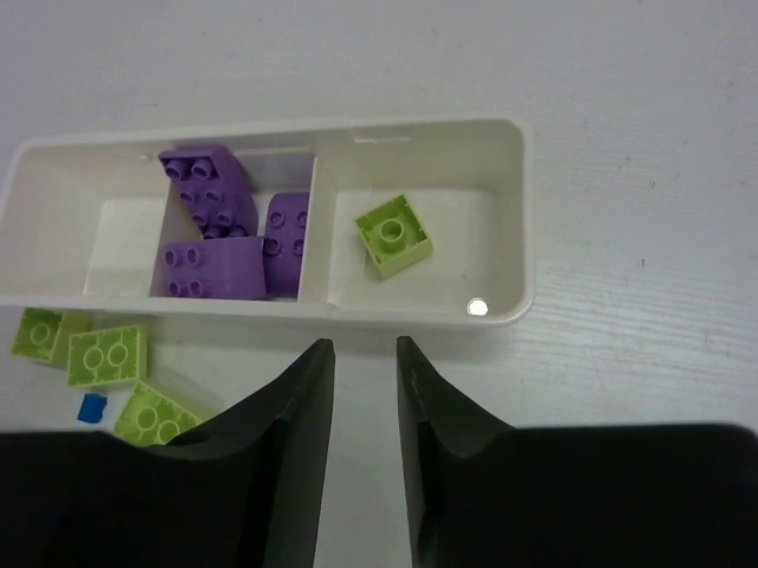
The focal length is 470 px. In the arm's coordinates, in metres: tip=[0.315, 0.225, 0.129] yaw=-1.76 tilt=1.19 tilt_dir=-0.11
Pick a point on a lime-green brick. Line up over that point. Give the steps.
Lime-green brick: pixel (393, 233)
Where the gripper would land: (413, 383)
Gap right in the picture ≈ -0.006 m
Gap up in the picture ≈ 0.080 m
Picture right, in the arm's axes = (cos(yaw), sin(yaw)) = (cos(-1.76), sin(-1.76)) = (-0.188, -0.982)
Picture up, in the arm's axes = (-sin(yaw), cos(yaw)) = (0.982, -0.188)
Move = gap right × picture right + gap up × picture up = -0.006 × (-0.188, -0.982) + 0.080 × (0.982, -0.188) = (0.080, -0.009) m
Goal = tip + move = (0.315, 0.225) + (0.080, -0.009) = (0.395, 0.216) m
Distance to move = √(0.080² + (-0.009)²) = 0.081 m
Already lined up (within 0.02 m)? 0.081 ≥ 0.02, so no
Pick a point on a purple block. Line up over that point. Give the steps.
Purple block: pixel (222, 269)
Where the gripper would land: (413, 383)
Gap right in the picture ≈ -0.086 m
Gap up in the picture ≈ 0.053 m
Picture right, in the arm's axes = (cos(yaw), sin(yaw)) = (cos(-1.76), sin(-1.76)) = (-0.188, -0.982)
Picture up, in the arm's axes = (-sin(yaw), cos(yaw)) = (0.982, -0.188)
Move = gap right × picture right + gap up × picture up = -0.086 × (-0.188, -0.982) + 0.053 × (0.982, -0.188) = (0.068, 0.074) m
Goal = tip + move = (0.315, 0.225) + (0.068, 0.074) = (0.383, 0.299) m
Distance to move = √(0.068² + 0.074²) = 0.100 m
Already lined up (within 0.02 m)? 0.100 ≥ 0.02, so no
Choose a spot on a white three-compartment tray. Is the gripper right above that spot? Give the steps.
White three-compartment tray: pixel (92, 206)
Where the gripper would land: (413, 383)
Gap right in the picture ≈ -0.209 m
Gap up in the picture ≈ 0.121 m
Picture right, in the arm's axes = (cos(yaw), sin(yaw)) = (cos(-1.76), sin(-1.76)) = (-0.188, -0.982)
Picture up, in the arm's axes = (-sin(yaw), cos(yaw)) = (0.982, -0.188)
Move = gap right × picture right + gap up × picture up = -0.209 × (-0.188, -0.982) + 0.121 × (0.982, -0.188) = (0.158, 0.182) m
Goal = tip + move = (0.315, 0.225) + (0.158, 0.182) = (0.473, 0.407) m
Distance to move = √(0.158² + 0.182²) = 0.241 m
Lined up (within 0.02 m)? 0.241 ≥ 0.02, so no
